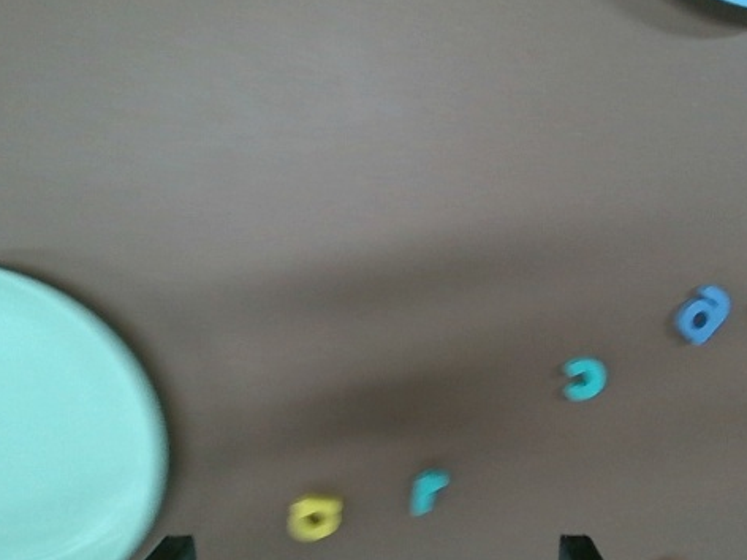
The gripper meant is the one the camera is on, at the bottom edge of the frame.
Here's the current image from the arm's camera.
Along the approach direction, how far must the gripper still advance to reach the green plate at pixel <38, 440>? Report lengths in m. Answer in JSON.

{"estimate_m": 0.164}

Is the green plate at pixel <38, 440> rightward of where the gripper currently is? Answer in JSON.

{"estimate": false}

